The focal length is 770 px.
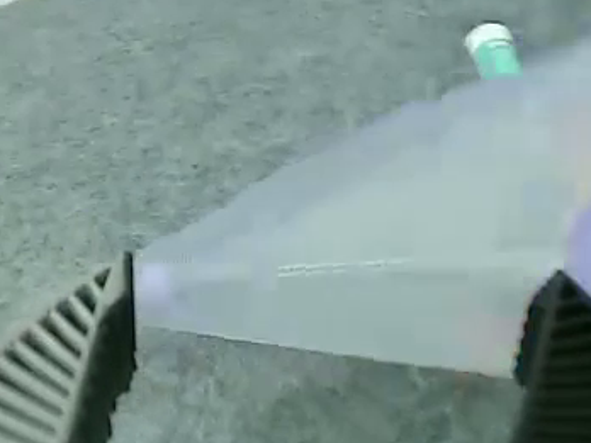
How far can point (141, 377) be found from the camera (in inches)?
12.25

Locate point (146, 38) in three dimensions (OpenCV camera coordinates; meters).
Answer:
(-0.089, -0.111, 0.451)

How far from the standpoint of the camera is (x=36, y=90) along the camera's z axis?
435mm

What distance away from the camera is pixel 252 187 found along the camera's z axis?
365 mm

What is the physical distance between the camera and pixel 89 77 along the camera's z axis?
0.436m

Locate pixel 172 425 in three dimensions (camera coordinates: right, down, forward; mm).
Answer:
(-47, 78, 298)

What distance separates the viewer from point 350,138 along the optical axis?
0.378 m

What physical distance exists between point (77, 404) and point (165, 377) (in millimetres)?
224

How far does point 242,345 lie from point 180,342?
0.026m

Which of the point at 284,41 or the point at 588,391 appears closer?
the point at 588,391

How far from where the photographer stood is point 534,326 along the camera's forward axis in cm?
11.6

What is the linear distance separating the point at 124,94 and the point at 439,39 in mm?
173

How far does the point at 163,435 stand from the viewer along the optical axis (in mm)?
296

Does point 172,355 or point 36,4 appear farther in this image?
point 36,4

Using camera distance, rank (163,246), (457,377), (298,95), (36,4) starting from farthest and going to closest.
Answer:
(36,4) → (298,95) → (163,246) → (457,377)

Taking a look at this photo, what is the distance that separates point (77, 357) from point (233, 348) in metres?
0.217

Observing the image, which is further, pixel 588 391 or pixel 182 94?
pixel 182 94

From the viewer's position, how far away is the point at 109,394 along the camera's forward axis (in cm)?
10.6

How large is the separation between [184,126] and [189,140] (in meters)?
0.011

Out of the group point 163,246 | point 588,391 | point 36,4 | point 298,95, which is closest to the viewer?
point 588,391

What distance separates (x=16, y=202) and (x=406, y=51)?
21.9 centimetres

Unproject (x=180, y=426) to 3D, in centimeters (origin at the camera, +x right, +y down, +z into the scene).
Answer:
(-4.4, 7.8, 29.7)

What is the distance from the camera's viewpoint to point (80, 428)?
9.1 cm
